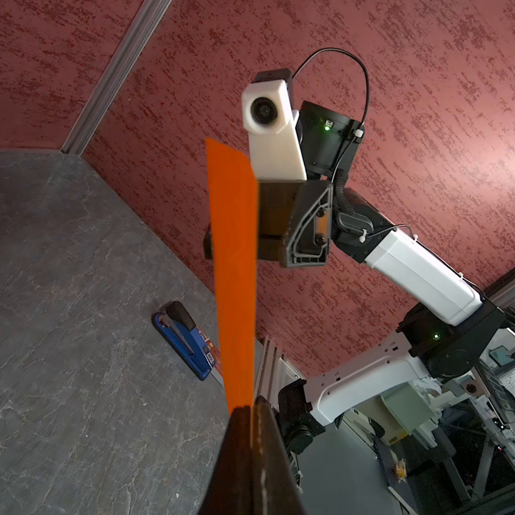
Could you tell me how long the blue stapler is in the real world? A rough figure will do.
147 mm.
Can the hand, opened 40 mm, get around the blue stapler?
No.
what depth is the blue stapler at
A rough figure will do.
592 mm.
